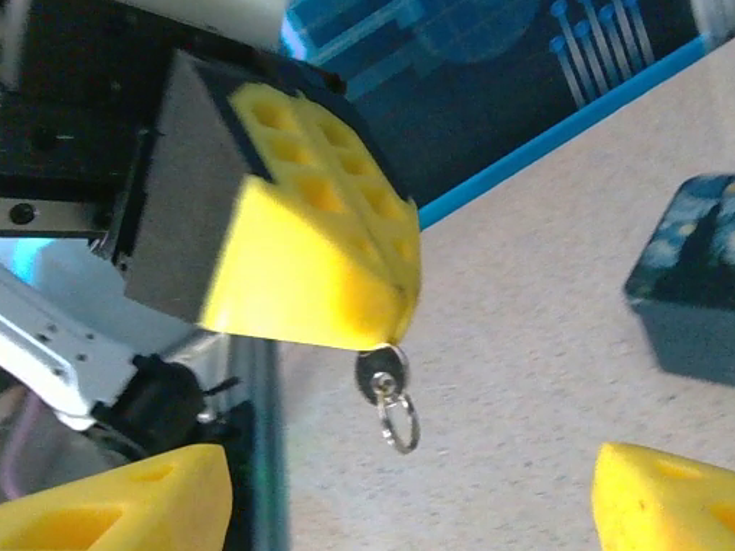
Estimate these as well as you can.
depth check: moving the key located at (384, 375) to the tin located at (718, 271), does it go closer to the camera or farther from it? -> farther
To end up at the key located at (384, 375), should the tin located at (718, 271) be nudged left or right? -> left
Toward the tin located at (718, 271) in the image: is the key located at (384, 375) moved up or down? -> up
